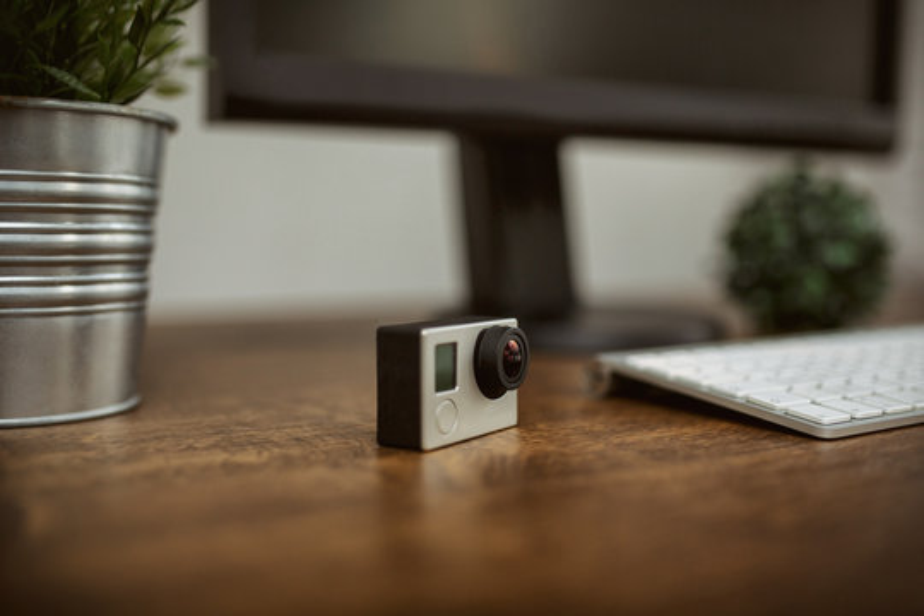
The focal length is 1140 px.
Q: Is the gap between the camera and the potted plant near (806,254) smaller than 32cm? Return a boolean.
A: false
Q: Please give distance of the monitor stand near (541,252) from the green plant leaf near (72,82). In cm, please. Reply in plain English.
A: Estimated: 33.2cm.
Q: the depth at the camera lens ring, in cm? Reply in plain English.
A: Its depth is about 42.0cm.
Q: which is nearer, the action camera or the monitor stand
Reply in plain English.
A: That's the action camera.
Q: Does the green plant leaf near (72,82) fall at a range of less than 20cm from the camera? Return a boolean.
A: false
